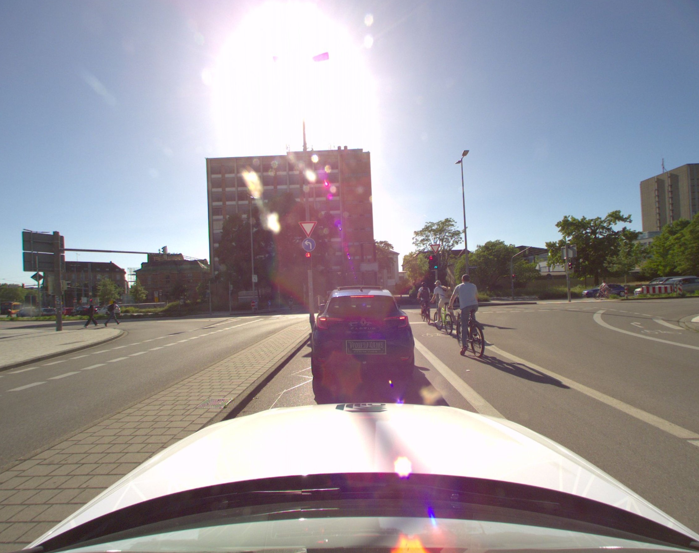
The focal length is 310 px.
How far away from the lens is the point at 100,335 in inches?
571

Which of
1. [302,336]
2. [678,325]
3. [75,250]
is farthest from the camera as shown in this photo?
[75,250]

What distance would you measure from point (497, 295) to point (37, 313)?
212 ft

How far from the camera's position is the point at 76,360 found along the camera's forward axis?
8.21 m

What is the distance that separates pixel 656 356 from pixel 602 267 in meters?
44.9

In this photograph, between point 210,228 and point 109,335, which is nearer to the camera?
point 109,335

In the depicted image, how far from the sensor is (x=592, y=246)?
42.2 meters

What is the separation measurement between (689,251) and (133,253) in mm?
71867

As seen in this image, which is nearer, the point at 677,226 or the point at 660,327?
the point at 660,327

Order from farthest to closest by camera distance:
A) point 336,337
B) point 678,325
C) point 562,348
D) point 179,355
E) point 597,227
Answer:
point 597,227
point 678,325
point 179,355
point 562,348
point 336,337

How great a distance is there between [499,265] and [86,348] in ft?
138

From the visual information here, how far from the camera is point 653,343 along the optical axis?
7.57 meters

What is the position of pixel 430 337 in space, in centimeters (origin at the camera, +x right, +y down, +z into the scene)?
(249, 186, 925)

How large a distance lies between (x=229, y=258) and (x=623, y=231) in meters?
59.9

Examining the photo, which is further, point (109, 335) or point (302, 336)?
point (109, 335)

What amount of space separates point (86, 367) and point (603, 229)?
5948cm

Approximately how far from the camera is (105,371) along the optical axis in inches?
261

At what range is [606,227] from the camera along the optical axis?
4518 cm

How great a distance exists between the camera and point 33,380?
20.5ft

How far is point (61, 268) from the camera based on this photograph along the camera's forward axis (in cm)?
2016

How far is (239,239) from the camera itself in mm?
51017

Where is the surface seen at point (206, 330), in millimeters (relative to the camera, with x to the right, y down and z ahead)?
(-6615, 2478, 14199)

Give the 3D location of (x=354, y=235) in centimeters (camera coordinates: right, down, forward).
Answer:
(129, -1043, 8033)
